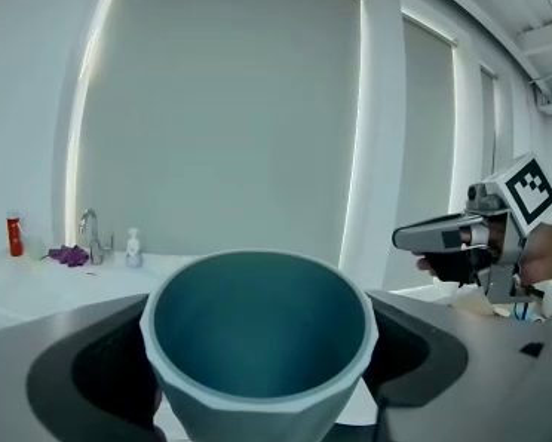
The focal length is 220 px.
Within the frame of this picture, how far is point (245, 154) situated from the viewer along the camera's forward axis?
109.4cm

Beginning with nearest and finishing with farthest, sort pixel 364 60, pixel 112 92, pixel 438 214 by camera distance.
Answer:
pixel 112 92 < pixel 364 60 < pixel 438 214

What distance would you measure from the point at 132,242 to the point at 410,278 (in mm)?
1805

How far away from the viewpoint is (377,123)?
1085 millimetres

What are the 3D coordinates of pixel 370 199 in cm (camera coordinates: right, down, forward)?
(51.2, -10.7, 116.7)

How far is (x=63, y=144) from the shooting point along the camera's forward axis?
76.3 cm

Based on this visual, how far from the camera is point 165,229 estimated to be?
1.078 metres

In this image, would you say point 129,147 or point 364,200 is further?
point 364,200

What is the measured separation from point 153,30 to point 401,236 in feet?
4.527

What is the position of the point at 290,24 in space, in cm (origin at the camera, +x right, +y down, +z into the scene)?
(9.2, -110.0, 97.1)

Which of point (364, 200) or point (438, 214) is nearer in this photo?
point (364, 200)

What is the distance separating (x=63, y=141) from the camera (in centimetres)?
75.6

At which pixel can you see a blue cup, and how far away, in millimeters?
[257,353], 111 millimeters

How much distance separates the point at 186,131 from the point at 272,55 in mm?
620

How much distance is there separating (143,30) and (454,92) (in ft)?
7.417

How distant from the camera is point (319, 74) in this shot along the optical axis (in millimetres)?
1087

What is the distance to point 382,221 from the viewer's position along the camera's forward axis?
1.210 meters

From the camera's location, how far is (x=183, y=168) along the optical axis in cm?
103.0
